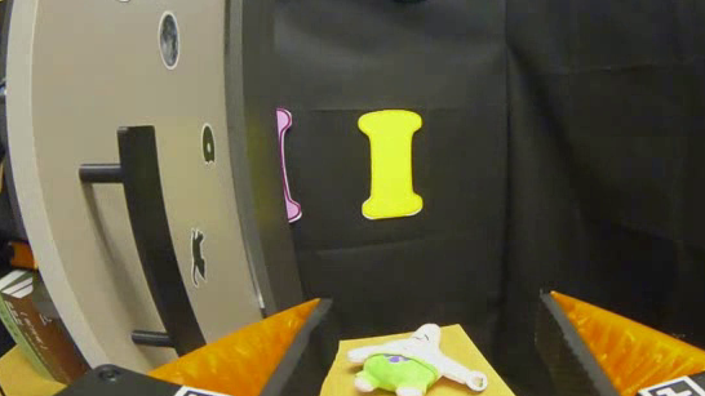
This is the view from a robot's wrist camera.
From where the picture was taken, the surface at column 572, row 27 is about 74.0 centimeters away.
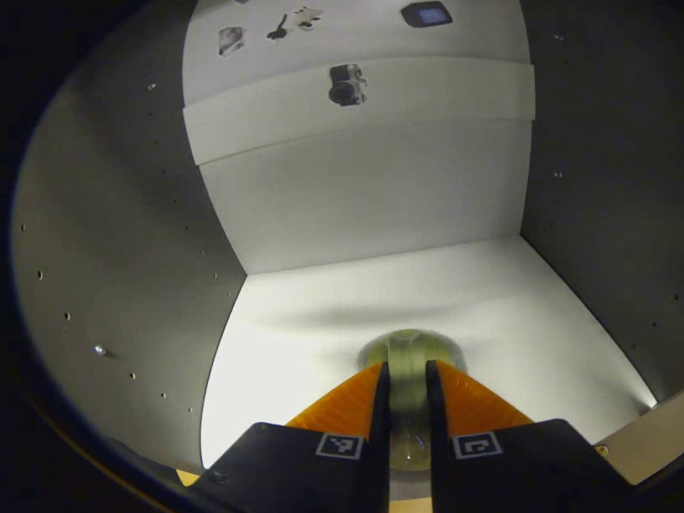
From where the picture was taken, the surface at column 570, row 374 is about 12.9 centimeters away.
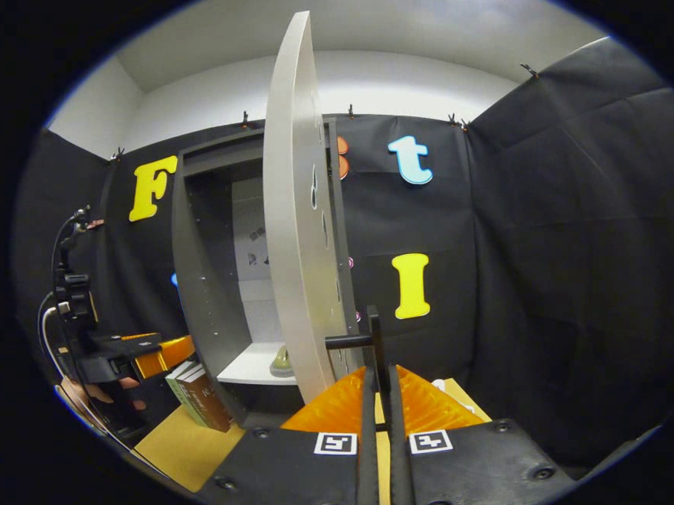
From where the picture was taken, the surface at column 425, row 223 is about 100.7 centimeters away.
